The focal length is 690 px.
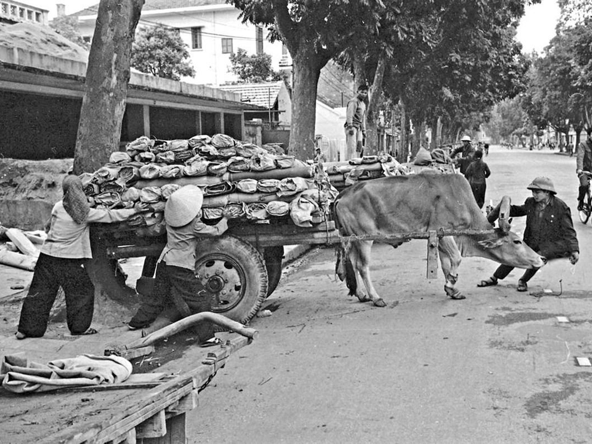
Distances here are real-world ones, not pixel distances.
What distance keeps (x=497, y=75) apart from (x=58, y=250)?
112ft

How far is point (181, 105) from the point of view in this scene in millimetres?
21430

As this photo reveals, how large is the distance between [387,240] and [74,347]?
3694 millimetres

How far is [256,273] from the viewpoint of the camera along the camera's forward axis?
746cm

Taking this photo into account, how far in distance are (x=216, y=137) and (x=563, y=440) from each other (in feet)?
15.9

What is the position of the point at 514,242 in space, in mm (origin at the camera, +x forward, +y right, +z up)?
(8212, 2594, -241)

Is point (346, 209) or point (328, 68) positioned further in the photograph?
point (328, 68)

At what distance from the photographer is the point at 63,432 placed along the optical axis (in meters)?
2.56

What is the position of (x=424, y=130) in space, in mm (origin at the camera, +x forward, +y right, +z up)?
(56444, 10487, 7469)

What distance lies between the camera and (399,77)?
2787cm

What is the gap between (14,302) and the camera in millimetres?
8782

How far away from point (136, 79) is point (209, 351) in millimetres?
14974

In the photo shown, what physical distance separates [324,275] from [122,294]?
336 centimetres

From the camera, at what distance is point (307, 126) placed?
15830mm

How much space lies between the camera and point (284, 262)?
11866 mm

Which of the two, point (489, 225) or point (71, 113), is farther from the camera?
point (71, 113)

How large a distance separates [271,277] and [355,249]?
1.14 metres

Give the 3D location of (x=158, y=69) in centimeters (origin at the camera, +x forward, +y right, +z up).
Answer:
(4042, -808, 898)

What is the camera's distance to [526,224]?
8683 millimetres

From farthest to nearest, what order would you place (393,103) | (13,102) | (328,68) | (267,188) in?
1. (328,68)
2. (393,103)
3. (13,102)
4. (267,188)

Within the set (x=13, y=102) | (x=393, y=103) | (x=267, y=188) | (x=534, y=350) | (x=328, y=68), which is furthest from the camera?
(x=328, y=68)

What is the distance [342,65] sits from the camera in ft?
79.3

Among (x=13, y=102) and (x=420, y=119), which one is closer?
(x=13, y=102)
